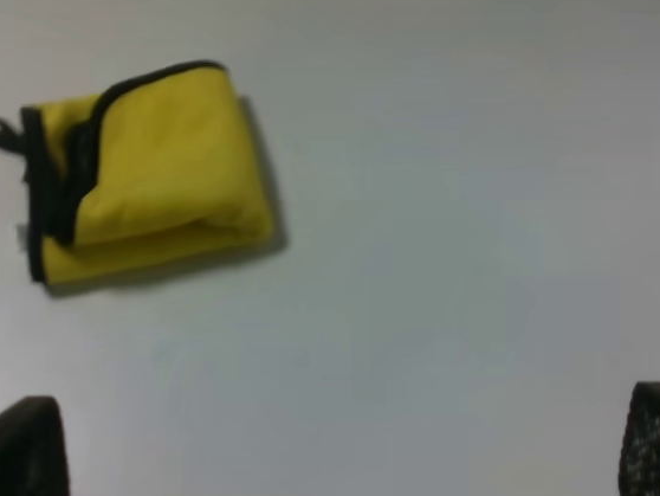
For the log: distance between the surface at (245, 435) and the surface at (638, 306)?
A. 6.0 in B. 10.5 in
B
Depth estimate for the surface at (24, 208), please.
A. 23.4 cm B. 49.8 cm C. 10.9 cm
B
